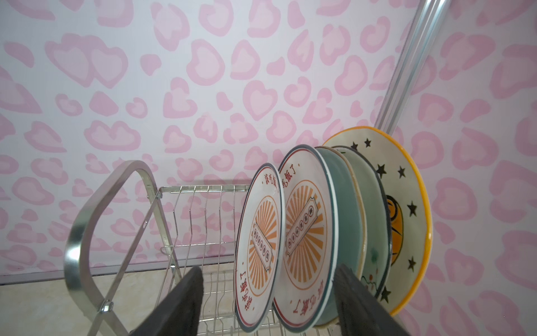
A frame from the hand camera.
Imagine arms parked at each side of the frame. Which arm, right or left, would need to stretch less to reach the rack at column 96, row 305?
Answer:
left
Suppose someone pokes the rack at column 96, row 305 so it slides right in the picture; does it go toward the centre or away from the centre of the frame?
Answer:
toward the centre
